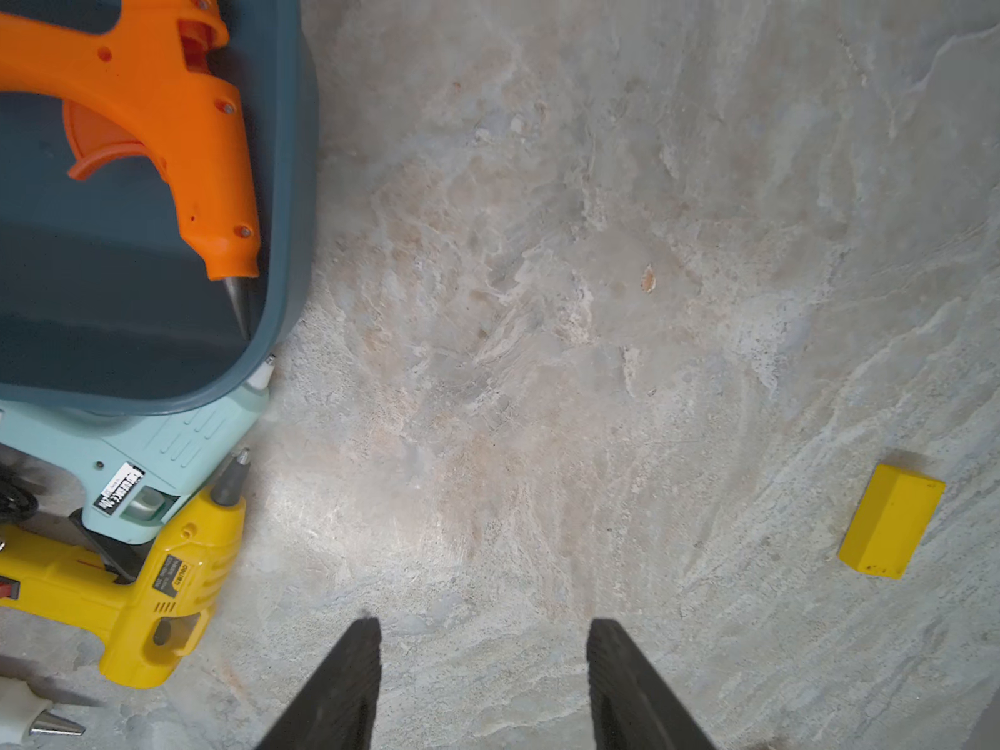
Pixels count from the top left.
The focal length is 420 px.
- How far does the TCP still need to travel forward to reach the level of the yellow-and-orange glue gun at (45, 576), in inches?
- 3.4 inches forward.
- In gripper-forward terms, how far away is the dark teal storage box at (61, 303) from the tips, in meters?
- It's 0.131 meters.
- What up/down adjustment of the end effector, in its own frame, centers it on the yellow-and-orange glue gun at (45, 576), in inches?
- Shift 3.1 inches down.
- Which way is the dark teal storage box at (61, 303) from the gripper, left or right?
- Hmm, left.
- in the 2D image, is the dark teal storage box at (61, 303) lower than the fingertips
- Nope.
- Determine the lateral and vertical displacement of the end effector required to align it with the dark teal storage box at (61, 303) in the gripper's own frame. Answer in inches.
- The gripper should go 7.9 inches left and 1.5 inches up.
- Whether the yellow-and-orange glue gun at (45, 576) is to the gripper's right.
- Nope.
